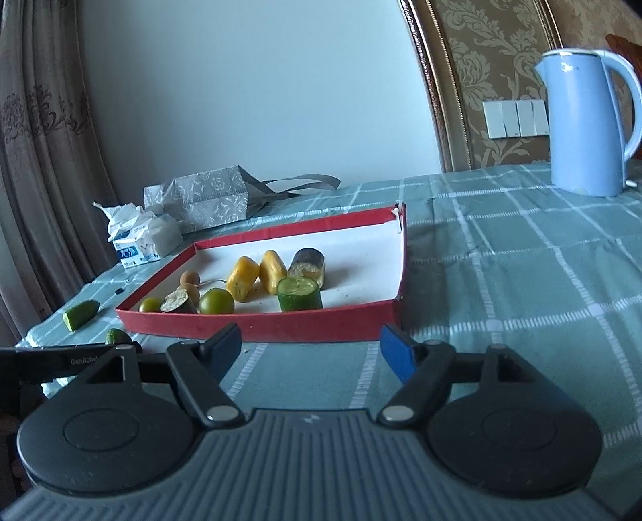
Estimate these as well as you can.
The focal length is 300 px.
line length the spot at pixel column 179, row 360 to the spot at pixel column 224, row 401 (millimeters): 26
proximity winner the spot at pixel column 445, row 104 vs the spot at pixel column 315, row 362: spot at pixel column 315, row 362
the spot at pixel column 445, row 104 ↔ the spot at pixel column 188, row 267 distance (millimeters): 624
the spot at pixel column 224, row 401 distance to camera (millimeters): 61
